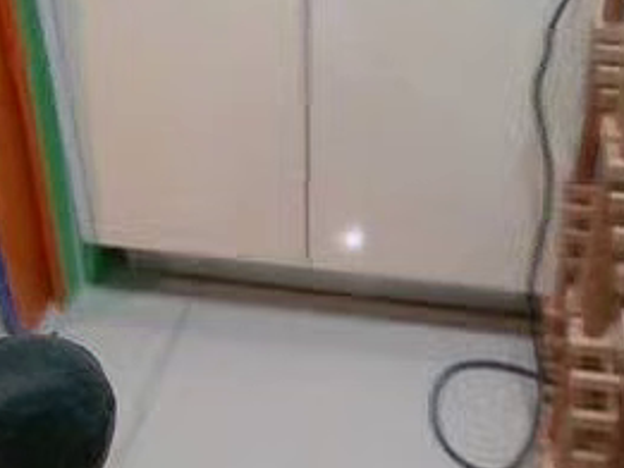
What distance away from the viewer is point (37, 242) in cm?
120.7

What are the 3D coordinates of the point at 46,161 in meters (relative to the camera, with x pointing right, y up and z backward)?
(-0.312, 0.085, -1.164)

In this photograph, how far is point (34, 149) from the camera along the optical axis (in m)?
1.150

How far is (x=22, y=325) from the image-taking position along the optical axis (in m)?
1.209

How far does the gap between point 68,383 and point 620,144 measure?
28.31 inches

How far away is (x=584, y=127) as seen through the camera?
0.979 meters

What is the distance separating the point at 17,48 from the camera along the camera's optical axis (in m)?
1.083

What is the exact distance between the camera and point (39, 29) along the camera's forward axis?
43.06 inches

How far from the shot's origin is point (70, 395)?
0.090 m

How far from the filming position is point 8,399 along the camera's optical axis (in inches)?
3.11

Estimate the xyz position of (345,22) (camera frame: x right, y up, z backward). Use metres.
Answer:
(0.035, 0.215, -1.016)

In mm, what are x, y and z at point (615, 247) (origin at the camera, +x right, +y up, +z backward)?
(219, -10, -702)

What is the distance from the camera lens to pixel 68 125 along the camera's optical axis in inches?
45.67
